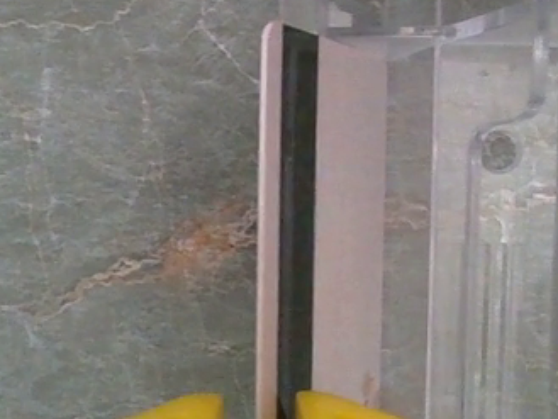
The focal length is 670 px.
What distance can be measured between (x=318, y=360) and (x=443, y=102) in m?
0.060

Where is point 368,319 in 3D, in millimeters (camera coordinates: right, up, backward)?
(17, -21, -127)

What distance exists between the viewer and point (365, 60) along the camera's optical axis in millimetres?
118

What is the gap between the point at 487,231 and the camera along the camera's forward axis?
0.135 m

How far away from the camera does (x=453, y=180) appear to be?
0.440 feet

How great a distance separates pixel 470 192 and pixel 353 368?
0.143 feet

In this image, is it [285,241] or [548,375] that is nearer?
[285,241]

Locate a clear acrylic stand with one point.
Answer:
(557,195)

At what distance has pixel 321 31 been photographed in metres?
0.130

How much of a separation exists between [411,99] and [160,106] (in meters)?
0.050

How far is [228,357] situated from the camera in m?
0.139

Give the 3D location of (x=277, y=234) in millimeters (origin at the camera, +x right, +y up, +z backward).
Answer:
(0, -3, -87)

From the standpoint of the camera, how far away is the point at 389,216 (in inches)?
5.30

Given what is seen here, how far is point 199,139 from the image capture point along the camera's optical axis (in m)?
0.133

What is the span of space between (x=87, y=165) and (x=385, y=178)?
60 mm

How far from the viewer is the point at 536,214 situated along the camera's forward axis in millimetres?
135

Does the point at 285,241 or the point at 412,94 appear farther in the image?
the point at 412,94
